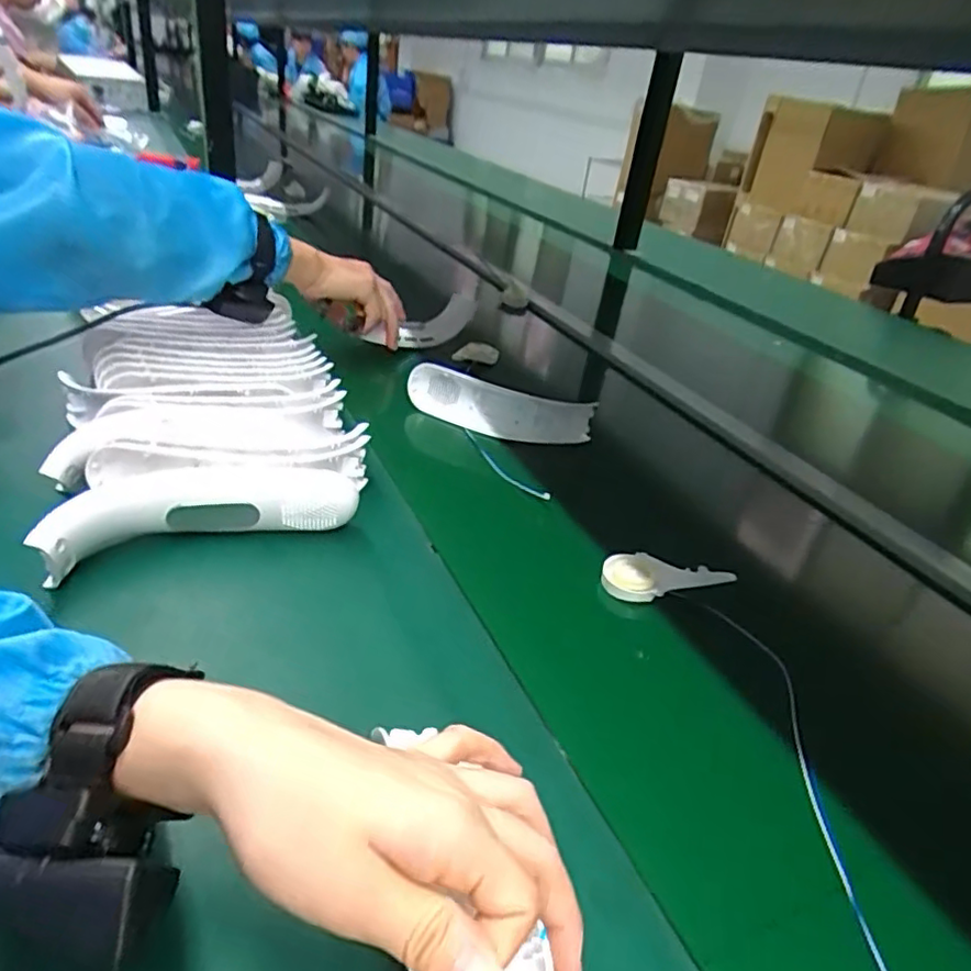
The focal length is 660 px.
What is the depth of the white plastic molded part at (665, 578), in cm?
50.0
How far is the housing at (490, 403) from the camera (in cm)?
69.6
